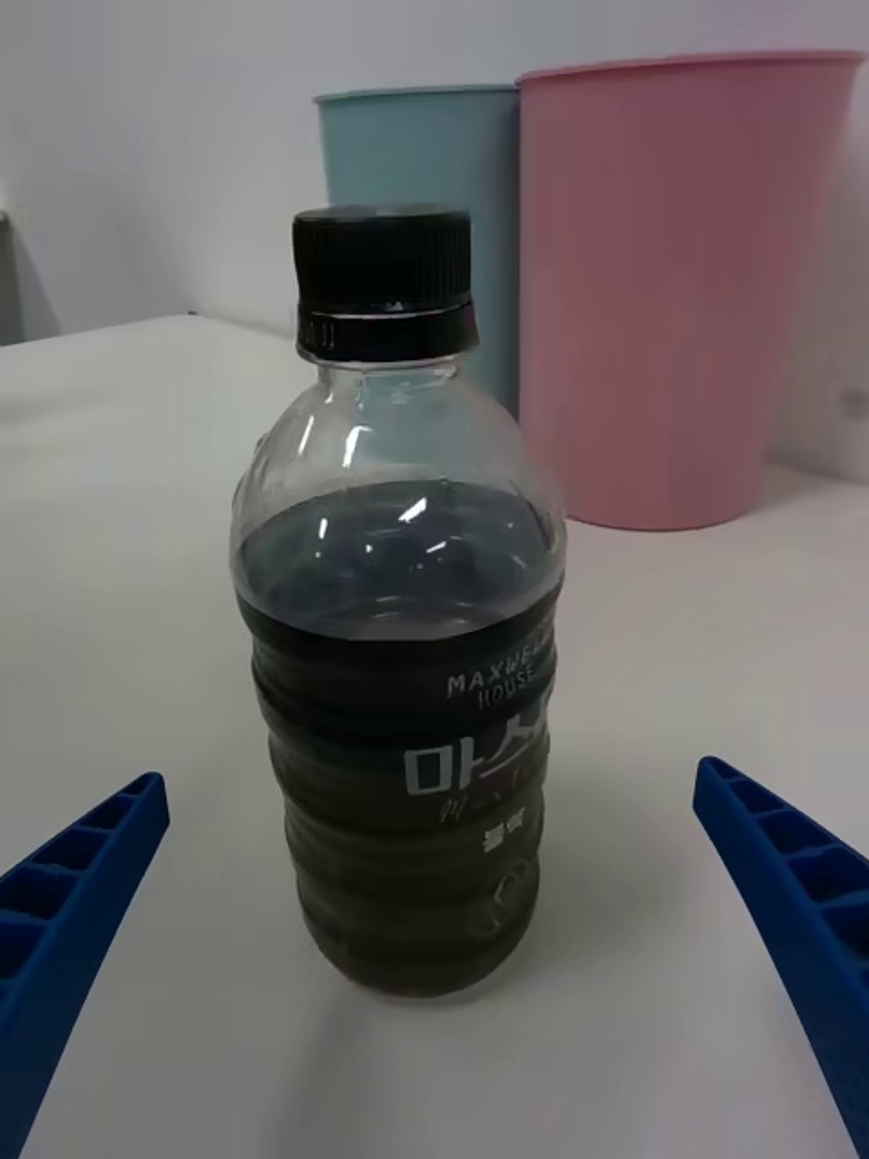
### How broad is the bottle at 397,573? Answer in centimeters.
6.1 centimeters

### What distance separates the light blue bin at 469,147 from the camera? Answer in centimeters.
39.9 centimeters

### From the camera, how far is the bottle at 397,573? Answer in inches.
4.8 inches

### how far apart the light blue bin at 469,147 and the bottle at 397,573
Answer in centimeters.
37.2 centimeters

